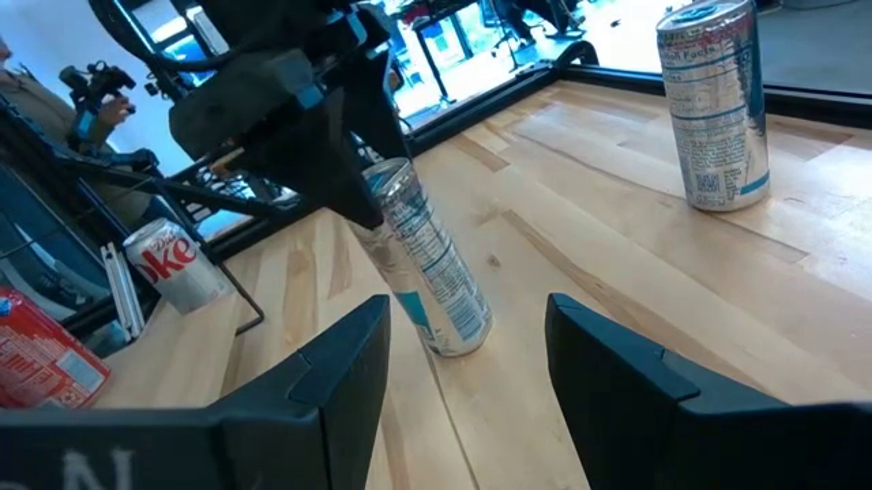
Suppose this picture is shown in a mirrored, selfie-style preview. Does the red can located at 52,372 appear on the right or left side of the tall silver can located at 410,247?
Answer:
Right
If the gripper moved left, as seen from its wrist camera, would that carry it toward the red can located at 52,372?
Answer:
Yes
